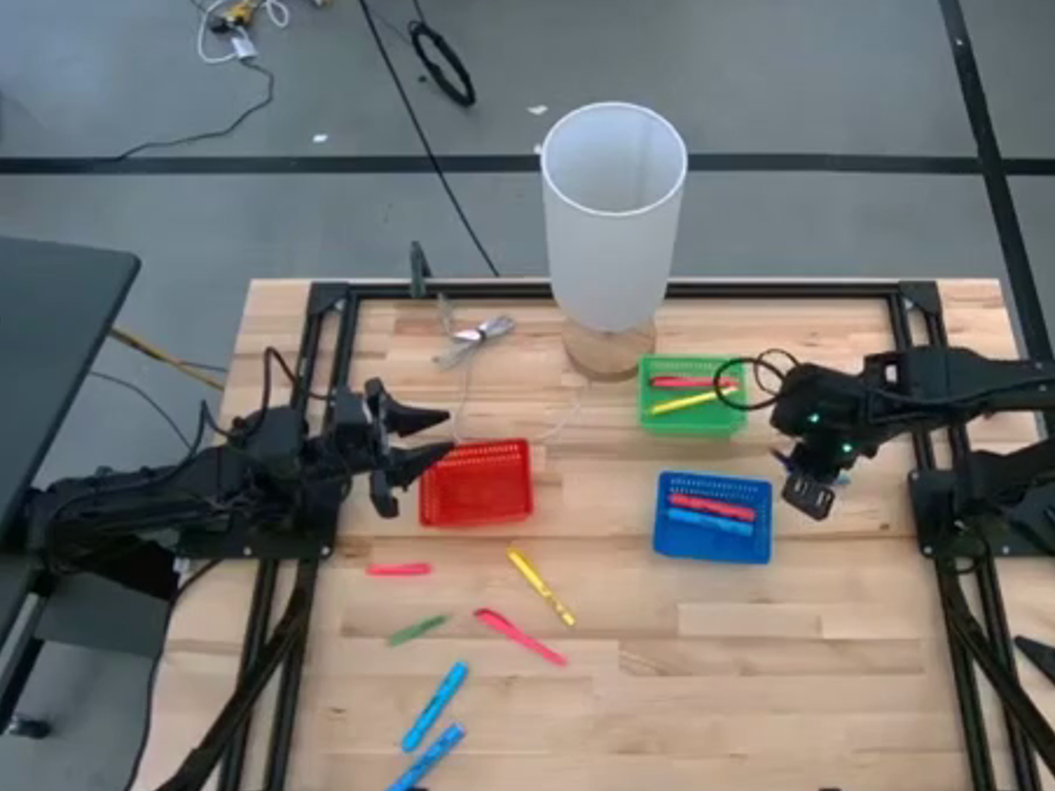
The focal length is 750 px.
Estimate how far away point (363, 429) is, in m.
0.835
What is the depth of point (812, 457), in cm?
84.5
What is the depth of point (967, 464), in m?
0.918
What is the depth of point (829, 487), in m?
0.821
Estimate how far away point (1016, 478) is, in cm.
86.1
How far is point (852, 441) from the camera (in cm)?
79.5
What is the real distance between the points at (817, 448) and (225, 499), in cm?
67.6
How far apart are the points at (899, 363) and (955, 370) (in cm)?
5.1
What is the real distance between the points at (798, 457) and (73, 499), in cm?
82.7
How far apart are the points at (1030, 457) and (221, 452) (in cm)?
93.2
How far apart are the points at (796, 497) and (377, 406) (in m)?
0.519
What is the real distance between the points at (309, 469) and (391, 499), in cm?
11.4
